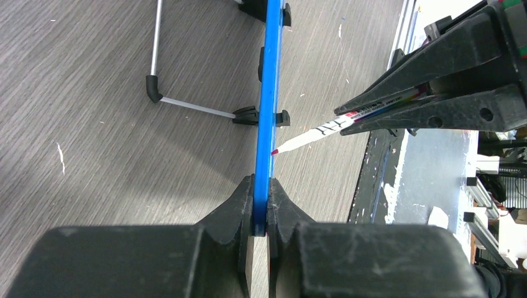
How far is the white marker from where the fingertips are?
10.3 cm, roughly.
